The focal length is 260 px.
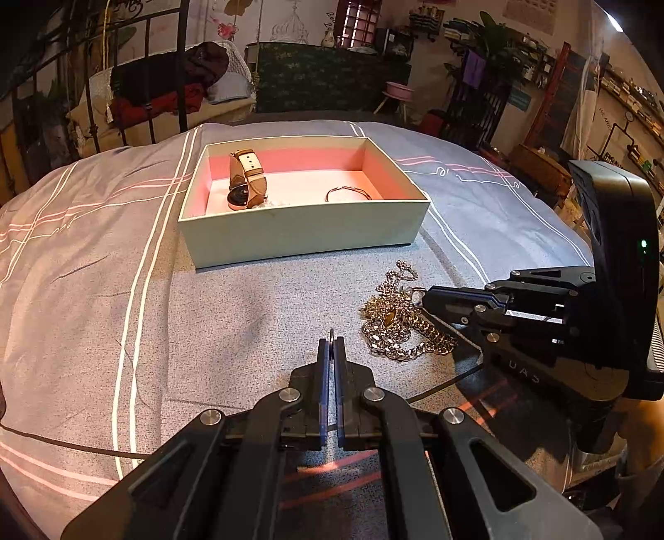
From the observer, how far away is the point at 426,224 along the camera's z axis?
26.3 cm

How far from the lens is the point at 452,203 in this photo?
1.010 ft

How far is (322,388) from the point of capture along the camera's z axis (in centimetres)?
7.9

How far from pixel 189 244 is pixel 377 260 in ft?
0.501

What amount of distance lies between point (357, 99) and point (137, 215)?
9.498ft

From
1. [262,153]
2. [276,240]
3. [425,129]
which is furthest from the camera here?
[425,129]

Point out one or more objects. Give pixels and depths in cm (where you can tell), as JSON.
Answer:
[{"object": "thin bangle", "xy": [348, 192]}, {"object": "iron bed rail", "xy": [118, 90]}, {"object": "grey-blue striped bed cover", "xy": [103, 270]}, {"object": "pale green open box", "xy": [305, 230], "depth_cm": 19.0}, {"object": "tan-strapped watch", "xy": [245, 179]}, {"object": "black cable", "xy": [62, 444]}]

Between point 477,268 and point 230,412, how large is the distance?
0.246m

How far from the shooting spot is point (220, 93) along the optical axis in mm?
1067

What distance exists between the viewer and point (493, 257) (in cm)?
24.9

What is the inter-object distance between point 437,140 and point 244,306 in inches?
22.33

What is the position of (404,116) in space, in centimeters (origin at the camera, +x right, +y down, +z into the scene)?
(83.9, -188.4, 241.2)

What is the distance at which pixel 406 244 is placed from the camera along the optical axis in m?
0.238

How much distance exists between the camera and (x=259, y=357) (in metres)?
0.145

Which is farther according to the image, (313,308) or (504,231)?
(504,231)

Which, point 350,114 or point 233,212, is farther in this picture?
point 350,114

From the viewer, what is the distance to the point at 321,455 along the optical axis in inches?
4.24

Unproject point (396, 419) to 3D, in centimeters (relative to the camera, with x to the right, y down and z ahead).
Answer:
(1.8, 3.9, 6.2)
